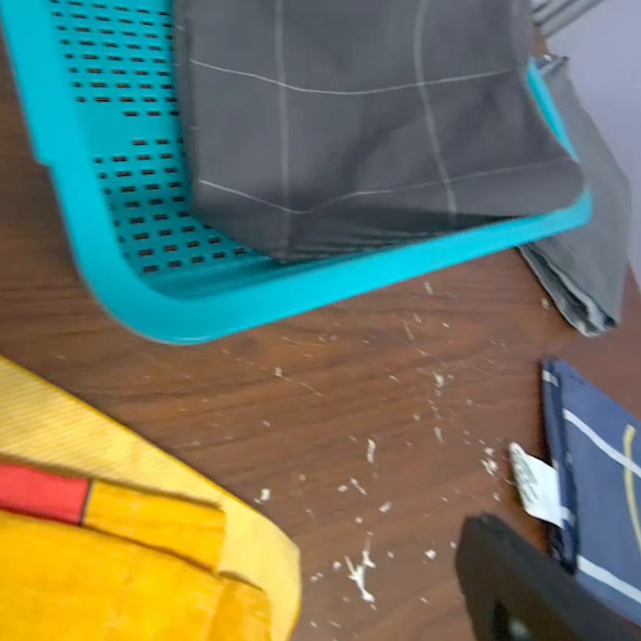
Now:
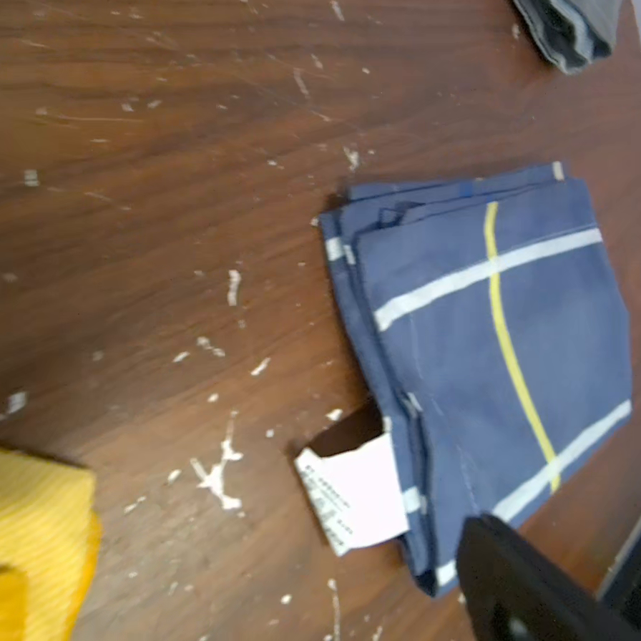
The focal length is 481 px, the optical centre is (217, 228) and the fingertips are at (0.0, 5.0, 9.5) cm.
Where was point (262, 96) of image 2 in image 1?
[387, 337]
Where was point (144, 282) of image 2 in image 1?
[325, 438]
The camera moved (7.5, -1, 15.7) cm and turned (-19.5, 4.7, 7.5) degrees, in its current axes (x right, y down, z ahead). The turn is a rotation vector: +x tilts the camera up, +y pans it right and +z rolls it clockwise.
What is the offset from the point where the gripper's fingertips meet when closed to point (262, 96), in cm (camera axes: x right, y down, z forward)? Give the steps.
In image 1: (387, 337)
Lens distortion: small
Without the rotation = (387, 337) rotated by (19.5, -4.7, -7.5) degrees = (344, 151)
Parallax in x = 344 − 262 = 82 px
Pixels from centre = 344 − 217 = 127 px
Depth = (focal length × move right − pixels from centre × move ahead) / parallax = (481 × 7.5 − 127 × 15.7) / 82 = (3607.5 − 1993.9) / 82 = 1613.6 / 82 = 19.7 cm
Right of the camera ≈ 1.9 cm
Down from the camera ≈ -5.1 cm
From the fingertips = (right, down, depth) − fingertips = (1.9, -5.1, 19.7) − (0.0, 5.0, 9.5) = (1.9, -10.1, 10.2) cm
Between the fingers? no
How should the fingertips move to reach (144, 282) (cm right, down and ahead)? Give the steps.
In image 1: (325, 438)
Lens distortion: small
Without the rotation = (325, 438) rotated by (19.5, -4.7, -7.5) degrees = (291, 249)
Parallax in x = 291 − 144 = 147 px
Pixels from centre = 291 − 217 = 74 px
Depth = (focal length × move right − pixels from centre × move ahead) / parallax = (481 × 7.5 − 74 × 15.7) / 147 = (3607.5 − 1161.8) / 147 = 2445.7 / 147 = 16.6 cm
Right of the camera = (x − centre x) × depth / focal length = (144 − 217) × 16.6 / 481 = -2.5 cm
Down from the camera = (y − centre y) × depth / focal length = (282 − 228) × 16.6 / 481 = 1.9 cm
From the fingertips = (right, down, depth) − fingertips = (-2.5, 1.9, 16.6) − (0.0, 5.0, 9.5) = (-2.5, -3.1, 7.1) cm
Between the fingers? no
